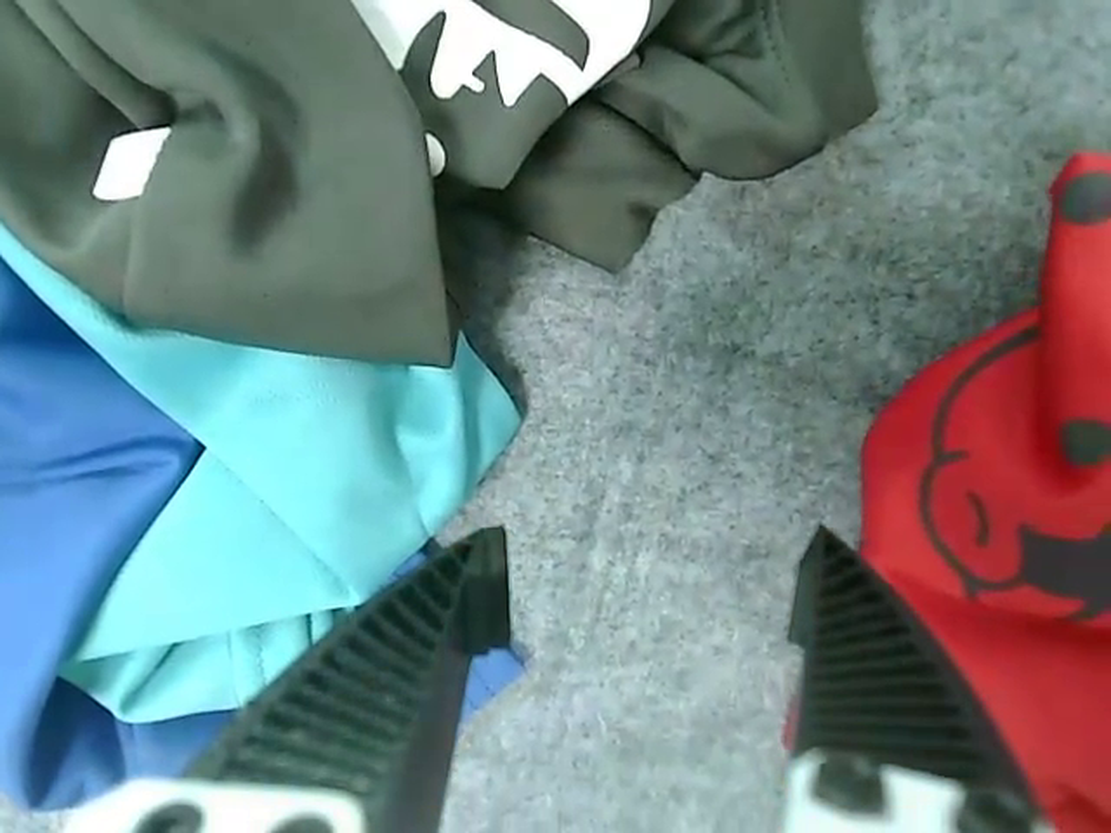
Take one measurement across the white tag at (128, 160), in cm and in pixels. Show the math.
Physical size ≈ 1.4 cm
Edge pixels: (111, 200), (143, 130)
Size in the image = √((143 - 111)² + (200 - 130)²) = 77 px
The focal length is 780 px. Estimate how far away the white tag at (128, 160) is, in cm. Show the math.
Depth = focal length · physical size / size in the image = 780 · 1.4 / 77 = 14.2 cm
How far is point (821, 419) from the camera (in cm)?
19.3
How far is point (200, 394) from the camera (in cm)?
16.7
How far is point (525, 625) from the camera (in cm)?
20.5
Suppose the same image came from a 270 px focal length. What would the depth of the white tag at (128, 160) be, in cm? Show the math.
Depth = focal length · physical size / size in the image = 270 · 1.4 / 77 = 4.9 cm
